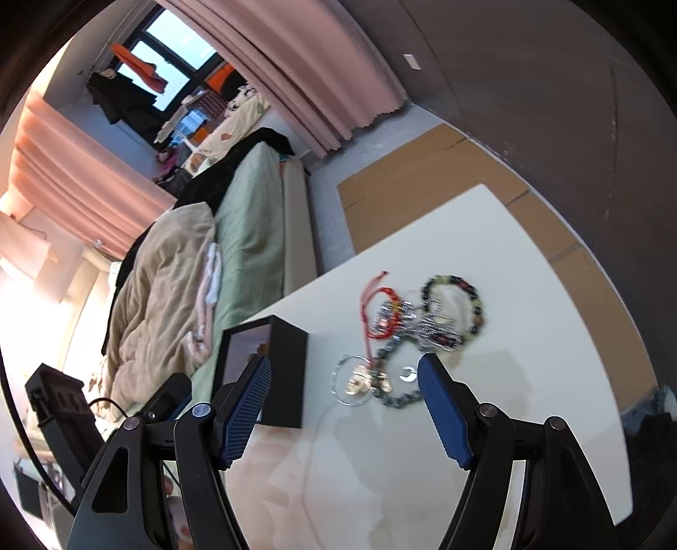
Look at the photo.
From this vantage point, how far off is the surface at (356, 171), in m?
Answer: 1.264m or so.
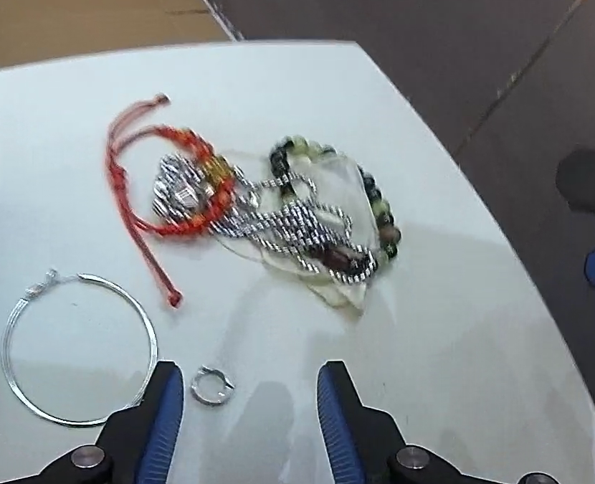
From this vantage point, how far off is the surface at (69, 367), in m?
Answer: 0.118m or so.
